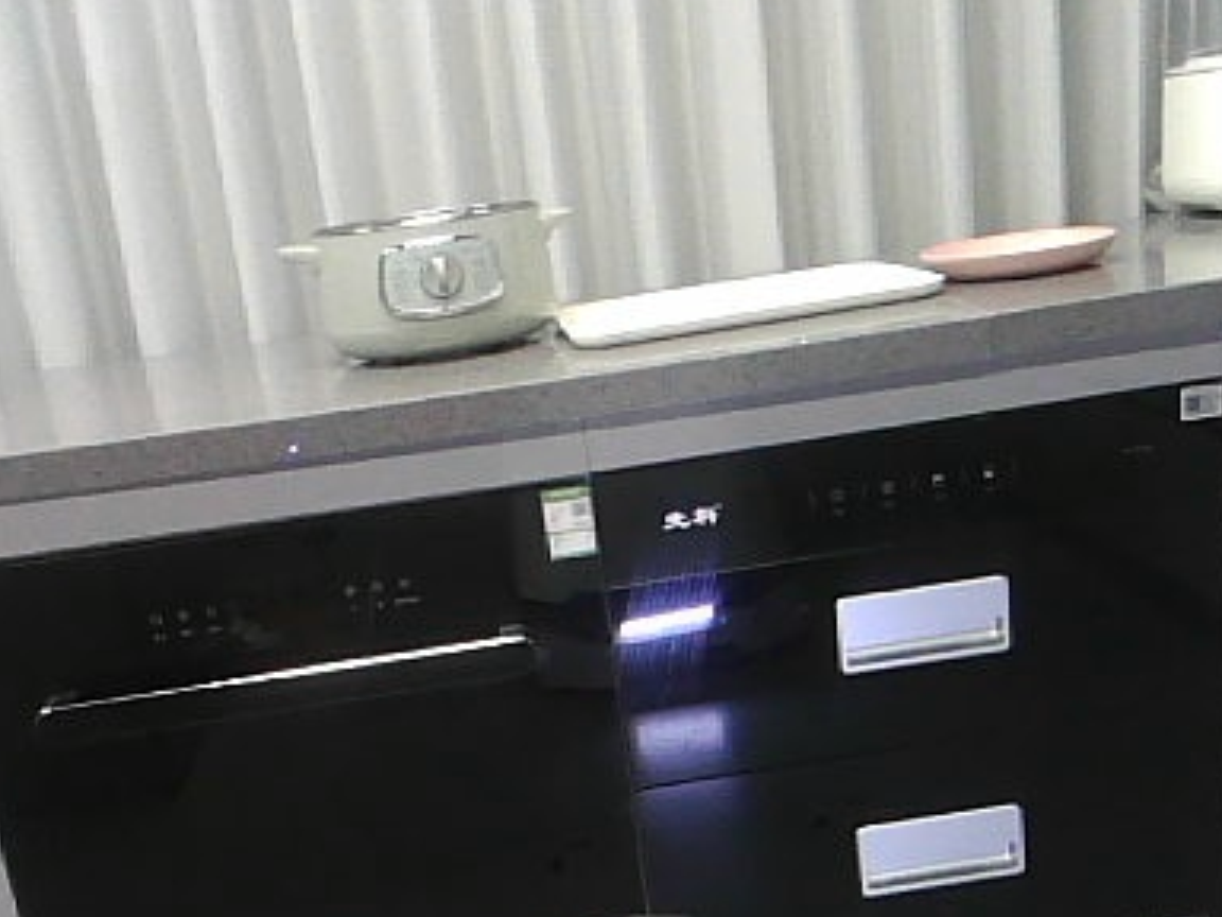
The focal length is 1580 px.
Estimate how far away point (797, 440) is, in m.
1.406
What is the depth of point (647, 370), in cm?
136.4
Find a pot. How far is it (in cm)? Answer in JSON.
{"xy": [443, 278], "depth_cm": 150.6}
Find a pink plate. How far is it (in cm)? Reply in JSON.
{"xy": [1035, 253], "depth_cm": 153.8}
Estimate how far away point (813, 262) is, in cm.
201.5
